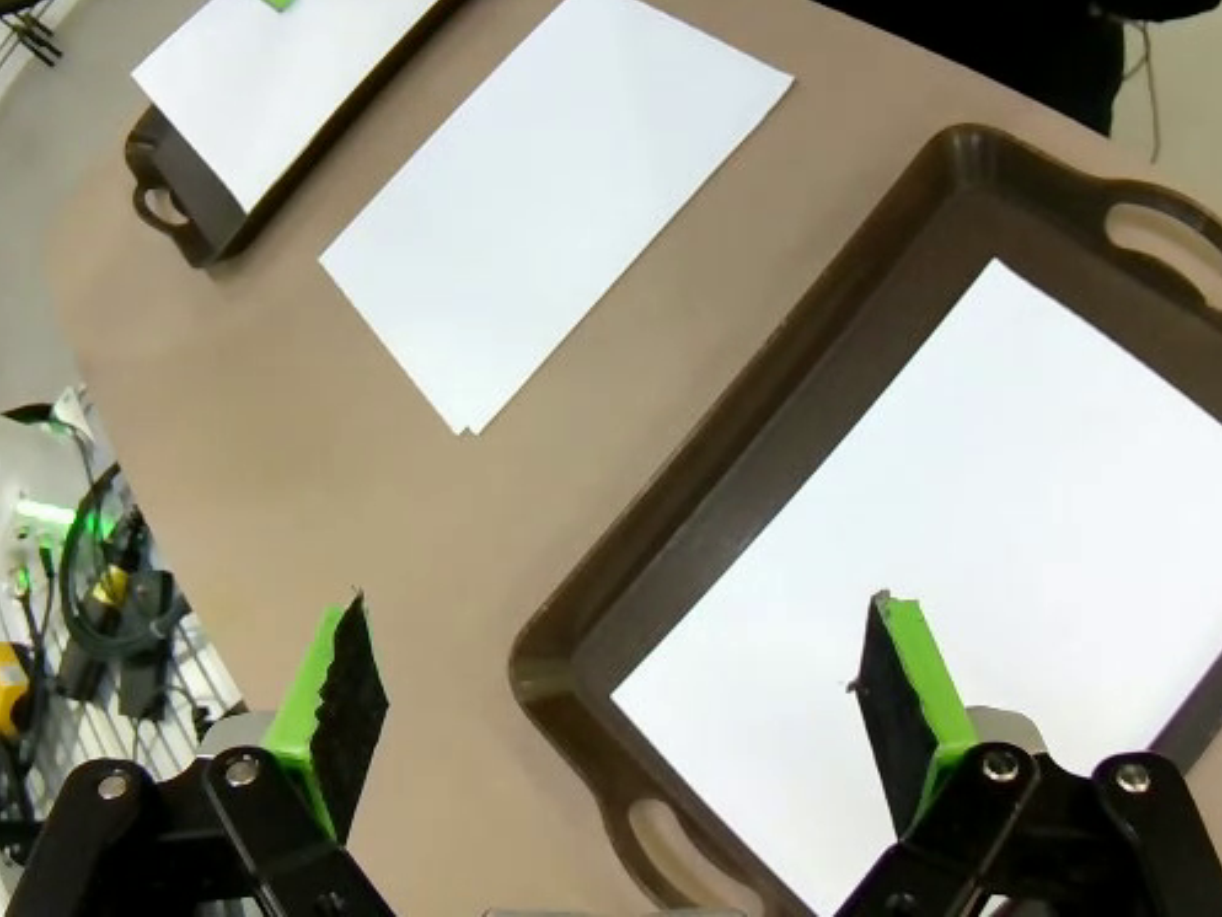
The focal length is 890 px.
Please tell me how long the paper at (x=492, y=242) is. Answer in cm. 30.1
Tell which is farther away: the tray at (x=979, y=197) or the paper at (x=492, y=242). paper
